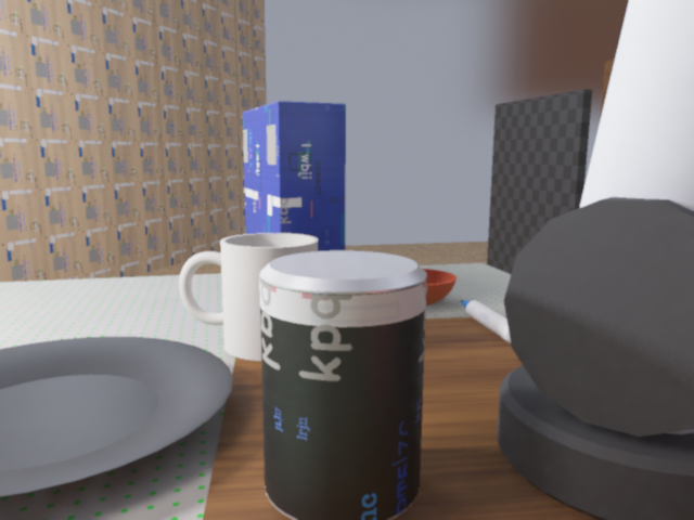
[INFO] the surface at x=130, y=496 / the can at x=343, y=384 distance: 12.8 centimeters.
[INFO] est. distance the marker at x=487, y=317 to the surface at x=132, y=432: 31.9 centimeters.
[INFO] depth to the can at x=343, y=384: 22.4 centimeters.
[INFO] sensor-to-marker at x=487, y=317 distance: 51.4 centimeters.
[INFO] depth to the surface at x=132, y=432: 31.6 centimeters.
[INFO] dist the surface at x=297, y=489 to the surface at x=238, y=271: 22.0 centimeters.
